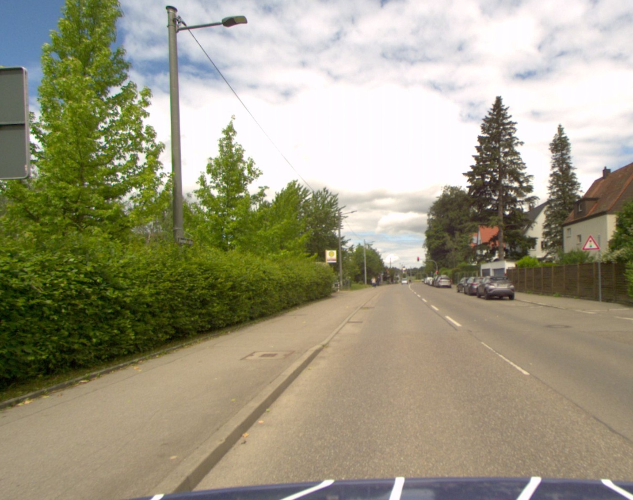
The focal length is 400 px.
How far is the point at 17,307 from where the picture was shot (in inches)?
240

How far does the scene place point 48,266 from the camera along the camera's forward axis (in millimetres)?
6994

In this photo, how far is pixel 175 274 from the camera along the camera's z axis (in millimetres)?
10354

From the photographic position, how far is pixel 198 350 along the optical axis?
9645 mm

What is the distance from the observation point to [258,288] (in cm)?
1440

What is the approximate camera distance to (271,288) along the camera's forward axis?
1587 centimetres

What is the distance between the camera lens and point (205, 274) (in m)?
11.2

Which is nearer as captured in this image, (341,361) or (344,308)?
(341,361)

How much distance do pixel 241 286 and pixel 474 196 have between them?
155 feet

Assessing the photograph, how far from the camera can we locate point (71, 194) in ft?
33.3

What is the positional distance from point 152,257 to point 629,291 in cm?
1680

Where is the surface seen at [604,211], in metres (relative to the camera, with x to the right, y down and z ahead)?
(25.40, -3.48, 31.27)

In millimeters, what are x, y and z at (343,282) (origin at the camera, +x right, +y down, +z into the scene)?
(3422, 3701, 45514)

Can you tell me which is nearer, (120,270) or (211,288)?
(120,270)

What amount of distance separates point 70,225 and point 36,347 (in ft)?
15.9

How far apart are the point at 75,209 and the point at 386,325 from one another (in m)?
8.62

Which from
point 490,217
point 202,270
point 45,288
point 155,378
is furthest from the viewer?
point 490,217

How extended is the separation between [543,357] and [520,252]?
53.5 metres

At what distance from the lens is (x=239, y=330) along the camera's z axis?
1266 cm

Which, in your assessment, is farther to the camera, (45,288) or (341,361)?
(341,361)

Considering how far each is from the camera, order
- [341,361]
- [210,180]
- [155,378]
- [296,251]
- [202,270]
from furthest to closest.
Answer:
1. [296,251]
2. [210,180]
3. [202,270]
4. [341,361]
5. [155,378]

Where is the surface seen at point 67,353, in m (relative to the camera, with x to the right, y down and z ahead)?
(-3.54, 1.55, 6.78)

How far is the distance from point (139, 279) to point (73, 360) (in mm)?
1994
